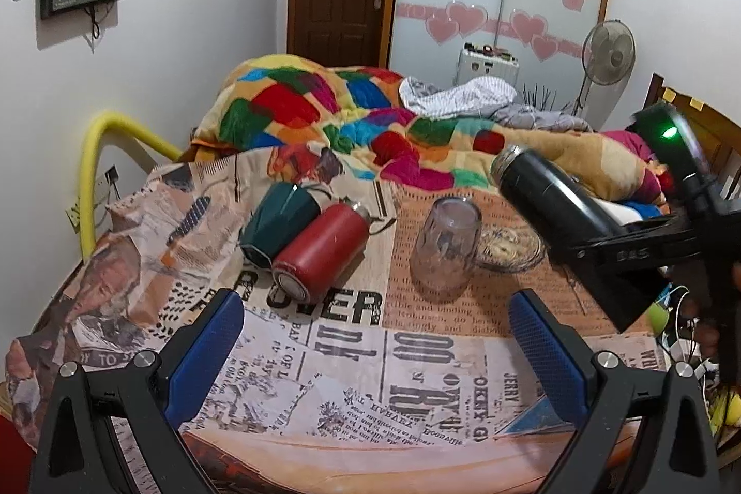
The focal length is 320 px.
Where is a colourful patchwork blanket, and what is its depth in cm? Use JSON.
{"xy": [287, 102], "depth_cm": 74.3}
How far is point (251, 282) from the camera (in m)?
0.330
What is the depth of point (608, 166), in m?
0.633
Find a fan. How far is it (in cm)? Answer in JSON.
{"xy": [609, 53], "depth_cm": 131.4}
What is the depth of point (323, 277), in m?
0.298
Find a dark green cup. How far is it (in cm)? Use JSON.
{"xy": [287, 207], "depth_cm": 33.9}
